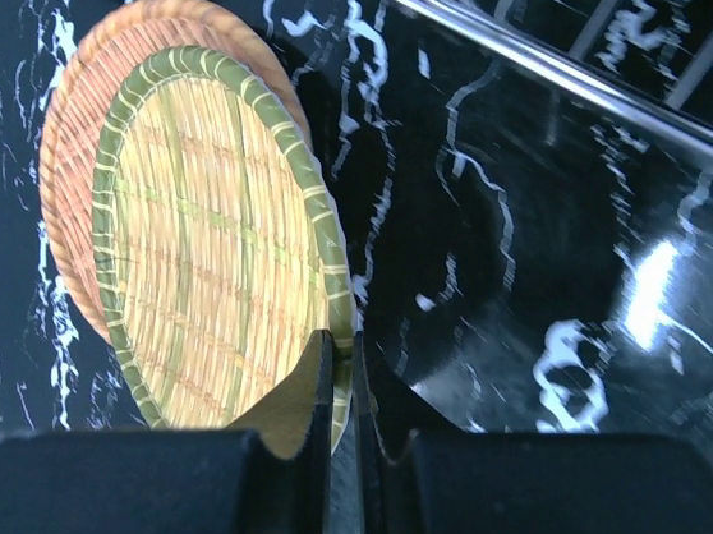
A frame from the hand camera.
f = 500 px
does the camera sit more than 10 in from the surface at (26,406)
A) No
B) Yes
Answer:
B
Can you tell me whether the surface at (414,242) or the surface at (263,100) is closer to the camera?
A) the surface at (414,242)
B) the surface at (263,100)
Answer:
B
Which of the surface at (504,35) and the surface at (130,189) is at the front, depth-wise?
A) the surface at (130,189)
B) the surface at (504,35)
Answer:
B
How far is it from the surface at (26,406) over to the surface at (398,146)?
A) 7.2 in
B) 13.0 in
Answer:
B
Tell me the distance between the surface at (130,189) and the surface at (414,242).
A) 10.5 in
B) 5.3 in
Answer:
B
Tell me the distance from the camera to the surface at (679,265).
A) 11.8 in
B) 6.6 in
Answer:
B
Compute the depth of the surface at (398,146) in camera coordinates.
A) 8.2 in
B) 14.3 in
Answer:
A
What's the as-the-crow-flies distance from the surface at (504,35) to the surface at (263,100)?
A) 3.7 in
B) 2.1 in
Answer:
A
